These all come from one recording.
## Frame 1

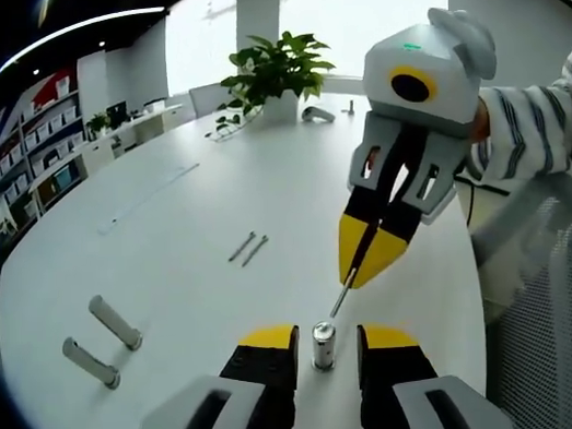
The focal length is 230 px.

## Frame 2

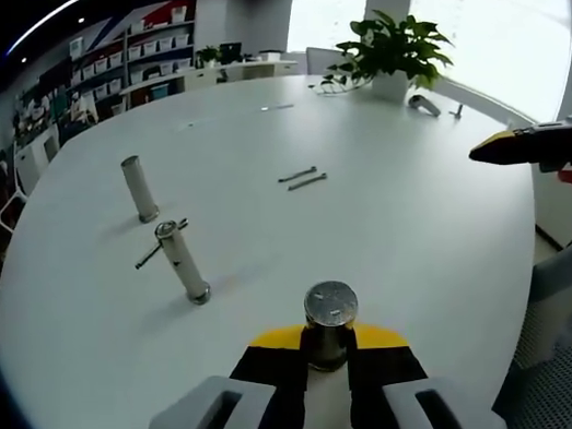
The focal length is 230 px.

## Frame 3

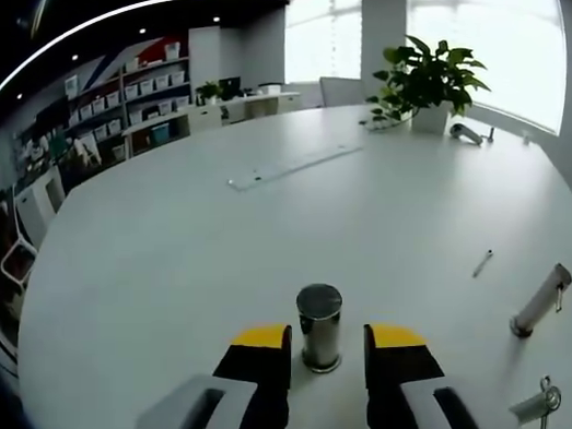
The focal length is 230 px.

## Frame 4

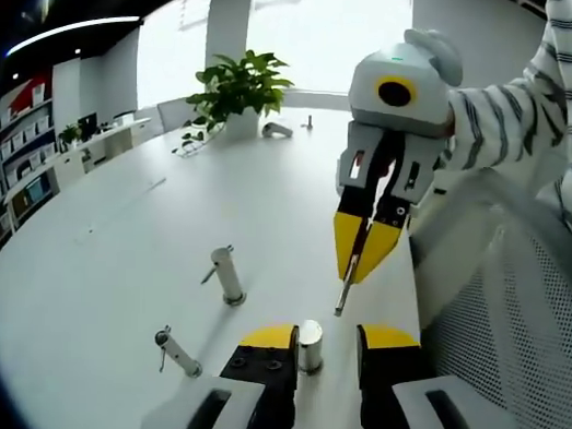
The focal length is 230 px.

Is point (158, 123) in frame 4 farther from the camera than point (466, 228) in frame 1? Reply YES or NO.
YES.

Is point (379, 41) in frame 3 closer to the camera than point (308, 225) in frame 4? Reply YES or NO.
NO.

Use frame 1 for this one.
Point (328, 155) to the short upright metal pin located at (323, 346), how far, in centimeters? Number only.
45

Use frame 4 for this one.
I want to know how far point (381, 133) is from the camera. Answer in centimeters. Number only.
17

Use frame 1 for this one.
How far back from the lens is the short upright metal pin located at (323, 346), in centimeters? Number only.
12

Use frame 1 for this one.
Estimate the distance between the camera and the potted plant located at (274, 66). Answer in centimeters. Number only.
70

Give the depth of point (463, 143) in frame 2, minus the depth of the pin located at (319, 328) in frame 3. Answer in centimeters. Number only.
34

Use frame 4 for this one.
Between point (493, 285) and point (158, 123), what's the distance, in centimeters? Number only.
409

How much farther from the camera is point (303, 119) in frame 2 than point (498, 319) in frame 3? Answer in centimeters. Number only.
33

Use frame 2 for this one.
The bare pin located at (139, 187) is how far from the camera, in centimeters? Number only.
19

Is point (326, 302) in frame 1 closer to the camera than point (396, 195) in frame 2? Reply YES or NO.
YES.

